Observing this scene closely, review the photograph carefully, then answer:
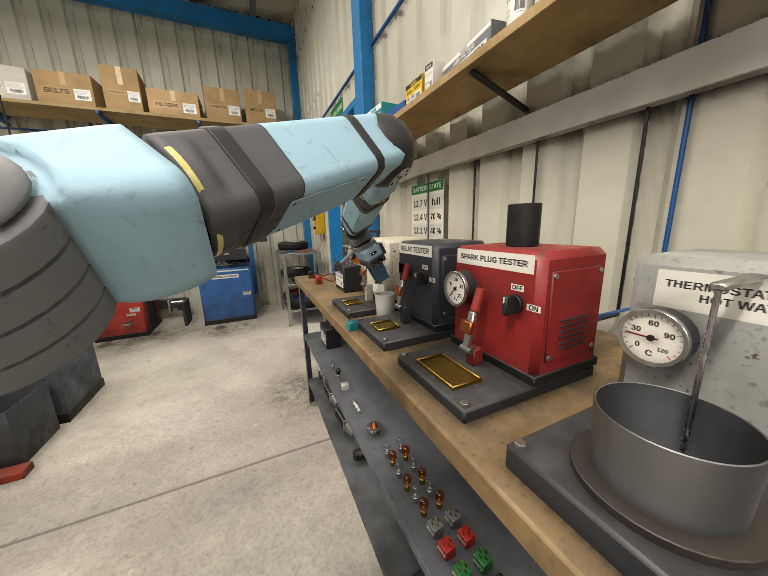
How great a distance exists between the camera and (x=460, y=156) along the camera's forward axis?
1196 millimetres

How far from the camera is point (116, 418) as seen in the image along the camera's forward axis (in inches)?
74.16

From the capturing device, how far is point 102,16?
323.2 cm

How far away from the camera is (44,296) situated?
0.153 m

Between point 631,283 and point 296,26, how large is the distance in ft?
15.921

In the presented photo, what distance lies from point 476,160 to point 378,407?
41.86 inches

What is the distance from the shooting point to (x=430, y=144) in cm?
143.0

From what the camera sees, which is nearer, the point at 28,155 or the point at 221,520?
the point at 28,155

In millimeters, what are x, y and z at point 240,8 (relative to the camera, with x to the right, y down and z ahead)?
(-1817, -3539, 3670)

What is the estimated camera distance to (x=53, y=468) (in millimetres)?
1497

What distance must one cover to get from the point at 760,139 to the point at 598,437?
26.62 inches

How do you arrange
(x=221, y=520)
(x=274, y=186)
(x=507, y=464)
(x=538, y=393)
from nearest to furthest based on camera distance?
1. (x=274, y=186)
2. (x=507, y=464)
3. (x=538, y=393)
4. (x=221, y=520)

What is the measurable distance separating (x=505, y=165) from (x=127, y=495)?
215.5 centimetres

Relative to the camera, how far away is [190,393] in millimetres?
2145

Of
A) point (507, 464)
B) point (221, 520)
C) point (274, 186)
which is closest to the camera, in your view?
point (274, 186)

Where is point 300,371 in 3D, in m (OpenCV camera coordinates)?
(-0.697, 0.697, 2.420)

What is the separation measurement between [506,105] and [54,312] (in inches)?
48.40

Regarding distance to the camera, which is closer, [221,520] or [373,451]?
[373,451]

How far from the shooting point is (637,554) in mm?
235

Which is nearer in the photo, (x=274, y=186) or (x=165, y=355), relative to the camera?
(x=274, y=186)

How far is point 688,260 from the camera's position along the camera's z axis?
1.157 ft

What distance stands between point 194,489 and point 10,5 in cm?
506.6

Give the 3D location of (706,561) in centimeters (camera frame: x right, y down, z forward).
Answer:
(24.8, 21.0, 22.3)
